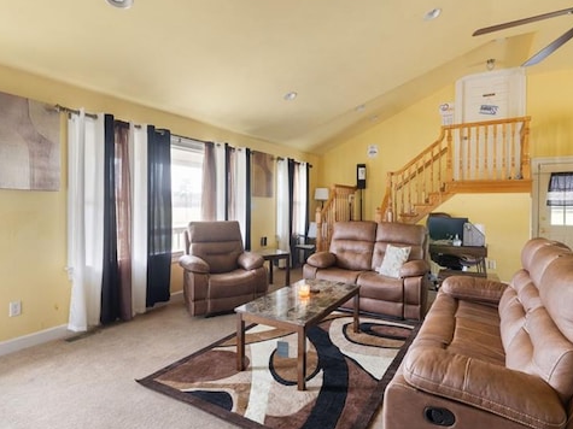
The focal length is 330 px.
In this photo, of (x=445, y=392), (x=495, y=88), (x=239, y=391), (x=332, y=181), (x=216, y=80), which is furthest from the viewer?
(x=332, y=181)

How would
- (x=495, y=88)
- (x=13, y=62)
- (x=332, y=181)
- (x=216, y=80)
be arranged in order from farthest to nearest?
(x=332, y=181), (x=495, y=88), (x=216, y=80), (x=13, y=62)

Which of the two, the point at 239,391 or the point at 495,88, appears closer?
the point at 239,391

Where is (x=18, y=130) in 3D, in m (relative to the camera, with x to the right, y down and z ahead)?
(-2.22, -0.70, 2.86)

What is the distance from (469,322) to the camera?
7.01ft

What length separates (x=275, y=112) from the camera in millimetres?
4683

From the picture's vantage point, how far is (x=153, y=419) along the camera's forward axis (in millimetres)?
1954

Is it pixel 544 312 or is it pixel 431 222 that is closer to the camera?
pixel 544 312

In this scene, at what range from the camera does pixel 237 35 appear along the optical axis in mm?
2949

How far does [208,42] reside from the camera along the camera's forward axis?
2982 mm

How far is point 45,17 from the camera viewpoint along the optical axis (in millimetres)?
2409

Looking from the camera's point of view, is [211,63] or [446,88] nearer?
[211,63]

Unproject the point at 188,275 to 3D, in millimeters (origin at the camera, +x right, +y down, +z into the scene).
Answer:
(-1032, 648, 3594)

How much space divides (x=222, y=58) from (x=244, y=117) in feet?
4.56

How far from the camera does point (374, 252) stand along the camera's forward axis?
399 centimetres

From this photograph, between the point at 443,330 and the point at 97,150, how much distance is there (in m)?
3.40

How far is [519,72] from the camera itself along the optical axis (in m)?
5.00

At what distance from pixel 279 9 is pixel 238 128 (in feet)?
7.91

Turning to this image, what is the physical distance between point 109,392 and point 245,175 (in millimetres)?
3427

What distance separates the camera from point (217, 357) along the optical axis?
105 inches

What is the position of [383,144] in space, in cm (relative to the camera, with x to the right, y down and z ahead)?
(203, -148, 666)

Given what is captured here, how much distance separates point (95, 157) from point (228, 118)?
71.8 inches

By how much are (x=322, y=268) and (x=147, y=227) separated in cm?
206
